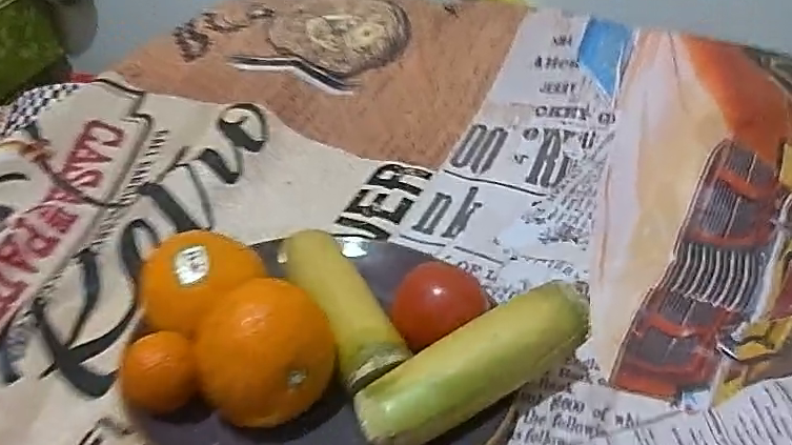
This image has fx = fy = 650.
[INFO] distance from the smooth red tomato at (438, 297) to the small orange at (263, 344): 3in
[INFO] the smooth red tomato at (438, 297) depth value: 12in
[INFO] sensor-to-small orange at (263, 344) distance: 10in
